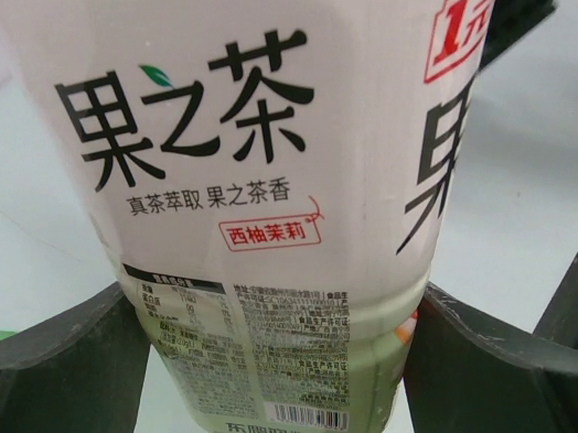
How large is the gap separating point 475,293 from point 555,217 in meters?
0.091

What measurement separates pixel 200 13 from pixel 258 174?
2.5cm

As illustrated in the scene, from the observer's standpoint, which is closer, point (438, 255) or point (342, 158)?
point (342, 158)

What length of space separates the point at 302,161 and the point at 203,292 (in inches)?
1.56

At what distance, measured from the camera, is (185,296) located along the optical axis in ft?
0.305

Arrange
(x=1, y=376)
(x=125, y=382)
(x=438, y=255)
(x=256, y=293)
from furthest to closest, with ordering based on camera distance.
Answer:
(x=438, y=255)
(x=125, y=382)
(x=256, y=293)
(x=1, y=376)

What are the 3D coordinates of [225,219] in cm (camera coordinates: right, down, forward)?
(-1.1, 0.1, 7.6)

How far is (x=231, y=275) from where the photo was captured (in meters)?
0.085

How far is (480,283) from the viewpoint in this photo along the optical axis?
32.4 cm

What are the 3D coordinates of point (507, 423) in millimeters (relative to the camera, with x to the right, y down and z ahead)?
(38, 36, 74)

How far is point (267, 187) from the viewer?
70 millimetres

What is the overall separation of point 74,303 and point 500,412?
39.5cm

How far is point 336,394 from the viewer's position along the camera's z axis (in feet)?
0.364

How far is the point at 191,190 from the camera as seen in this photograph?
7.2cm

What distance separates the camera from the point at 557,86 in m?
0.403

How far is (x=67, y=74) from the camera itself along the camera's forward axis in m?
0.062

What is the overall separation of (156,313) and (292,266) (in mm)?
40

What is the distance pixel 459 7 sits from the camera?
0.185ft

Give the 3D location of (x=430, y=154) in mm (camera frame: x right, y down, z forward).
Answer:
(23, -10, 69)

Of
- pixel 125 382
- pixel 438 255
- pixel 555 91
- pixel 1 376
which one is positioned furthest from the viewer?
pixel 555 91

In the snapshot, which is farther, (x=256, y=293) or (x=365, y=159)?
(x=256, y=293)

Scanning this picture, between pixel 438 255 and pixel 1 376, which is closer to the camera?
pixel 1 376
